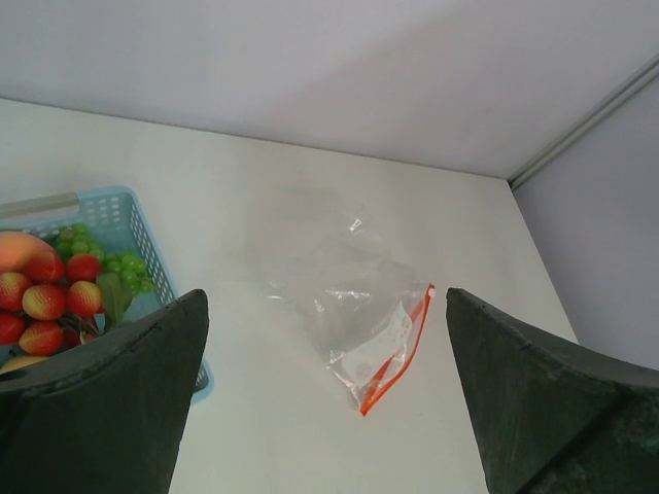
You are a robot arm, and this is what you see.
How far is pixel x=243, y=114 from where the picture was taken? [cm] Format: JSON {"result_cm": 72.6}
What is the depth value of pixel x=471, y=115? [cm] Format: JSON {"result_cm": 83.1}
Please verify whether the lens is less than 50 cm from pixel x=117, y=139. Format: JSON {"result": false}
